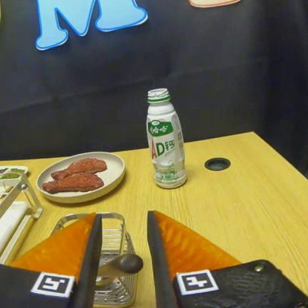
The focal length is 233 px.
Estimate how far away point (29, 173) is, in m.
0.59
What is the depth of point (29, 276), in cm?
6.2
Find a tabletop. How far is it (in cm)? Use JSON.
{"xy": [270, 214], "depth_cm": 26.5}
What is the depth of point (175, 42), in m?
0.58
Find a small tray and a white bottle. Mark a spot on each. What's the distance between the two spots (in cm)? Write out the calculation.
Small tray: pixel (3, 170), depth ≈ 60.9 cm
White bottle: pixel (166, 139), depth ≈ 38.1 cm
Difference in the image plane ≈ 44.8 cm
Depth difference = 60.9 - 38.1 = 22.8 cm
Straight-line distance = √(difference in the image plane² + depth difference²) = √(44.8² + 22.8²) = 50.3 cm
